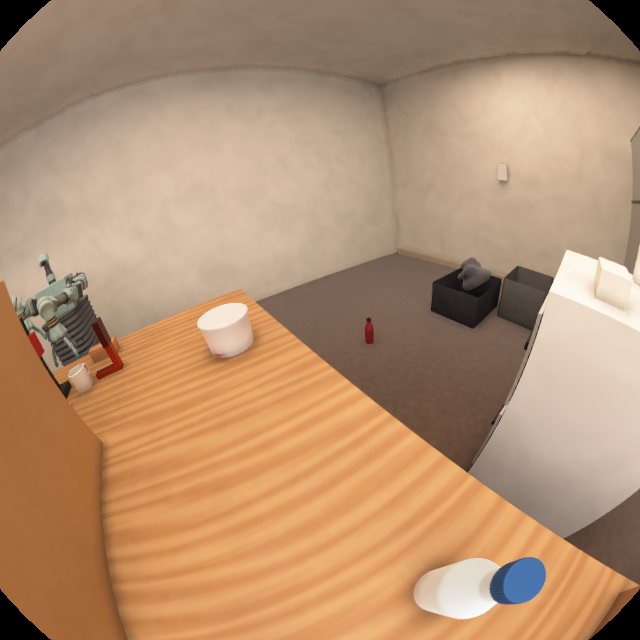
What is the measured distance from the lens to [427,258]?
3.582 metres

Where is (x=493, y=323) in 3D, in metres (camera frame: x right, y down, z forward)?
(1.605, 0.032, 1.951)

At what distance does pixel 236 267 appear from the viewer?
2776 millimetres

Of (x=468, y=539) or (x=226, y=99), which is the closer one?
(x=468, y=539)

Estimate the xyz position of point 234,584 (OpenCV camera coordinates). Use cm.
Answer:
(-13.7, 42.5, 22.6)

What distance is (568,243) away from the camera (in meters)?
1.726

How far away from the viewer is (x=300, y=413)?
1.848ft

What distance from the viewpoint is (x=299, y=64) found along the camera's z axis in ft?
6.378

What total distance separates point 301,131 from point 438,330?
278.0 centimetres

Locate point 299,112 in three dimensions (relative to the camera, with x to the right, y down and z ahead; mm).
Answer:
(-255, -2583, 2387)

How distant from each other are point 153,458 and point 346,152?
3730mm

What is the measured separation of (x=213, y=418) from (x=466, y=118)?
149.27 inches

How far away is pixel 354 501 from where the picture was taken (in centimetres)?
36.0

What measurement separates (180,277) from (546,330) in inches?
115.45

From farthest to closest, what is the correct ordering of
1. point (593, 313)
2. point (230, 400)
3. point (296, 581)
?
1. point (230, 400)
2. point (593, 313)
3. point (296, 581)

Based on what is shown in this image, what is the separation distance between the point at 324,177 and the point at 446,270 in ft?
6.857

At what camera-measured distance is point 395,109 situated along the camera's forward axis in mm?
2786

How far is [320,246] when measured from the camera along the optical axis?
3.302m

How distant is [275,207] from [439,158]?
234.7 centimetres

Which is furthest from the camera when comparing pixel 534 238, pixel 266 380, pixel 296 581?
pixel 534 238

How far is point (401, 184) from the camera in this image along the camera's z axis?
11.337ft

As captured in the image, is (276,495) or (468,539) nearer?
(468,539)

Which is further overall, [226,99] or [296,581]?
[226,99]
